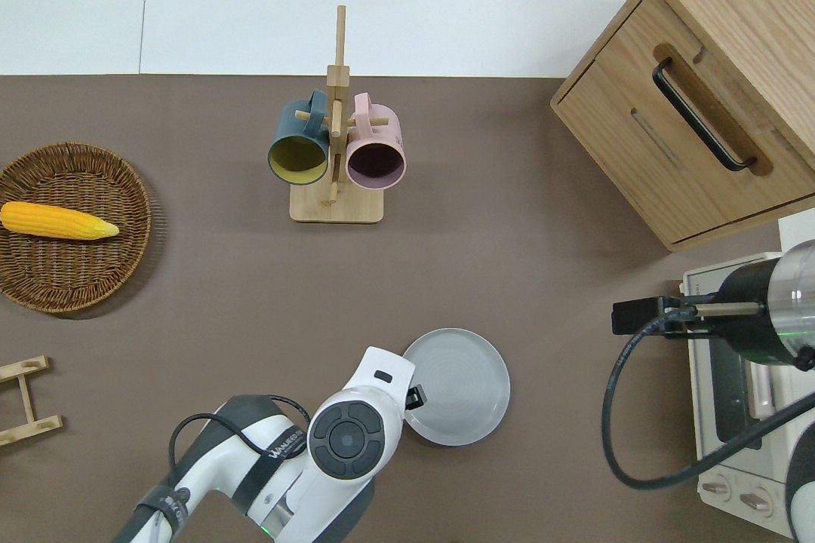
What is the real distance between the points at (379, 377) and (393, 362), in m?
0.025
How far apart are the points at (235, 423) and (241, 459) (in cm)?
3.4
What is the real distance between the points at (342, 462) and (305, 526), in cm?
7.9
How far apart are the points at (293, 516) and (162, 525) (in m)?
0.115
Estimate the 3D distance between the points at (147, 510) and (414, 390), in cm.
37.4
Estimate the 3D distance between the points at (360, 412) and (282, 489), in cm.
10.8
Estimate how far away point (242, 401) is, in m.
0.533
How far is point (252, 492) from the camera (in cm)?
49.8
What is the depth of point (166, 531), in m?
0.437
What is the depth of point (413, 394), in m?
0.707
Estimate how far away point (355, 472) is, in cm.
46.0
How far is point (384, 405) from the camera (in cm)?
50.4
